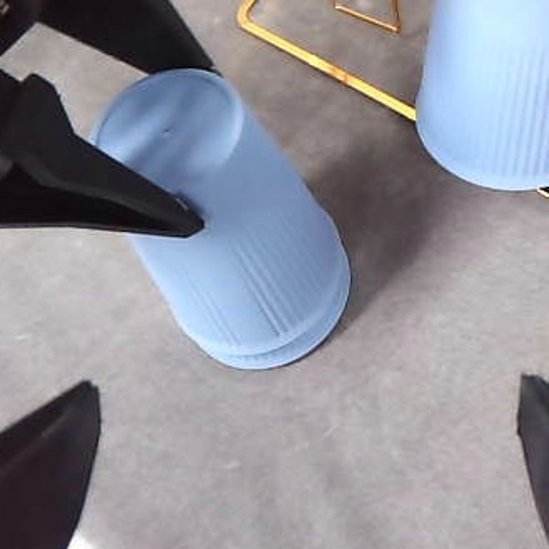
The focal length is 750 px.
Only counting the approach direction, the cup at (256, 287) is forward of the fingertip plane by 16.0 cm.
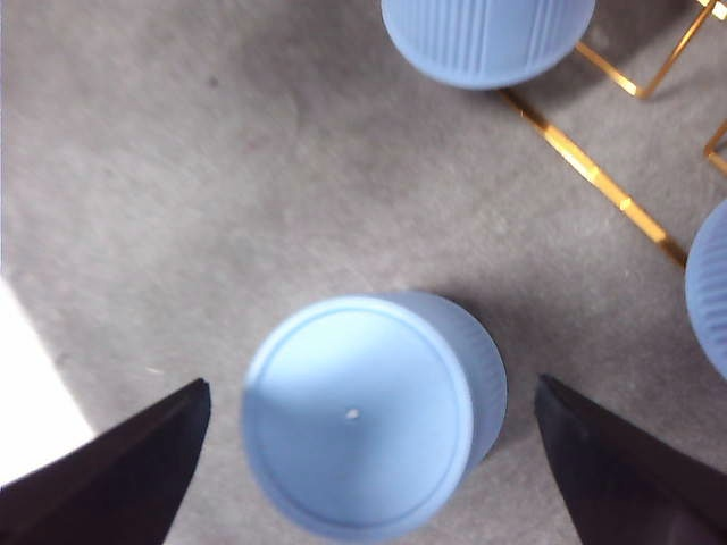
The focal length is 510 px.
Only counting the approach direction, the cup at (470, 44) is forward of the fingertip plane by 8.8 cm.
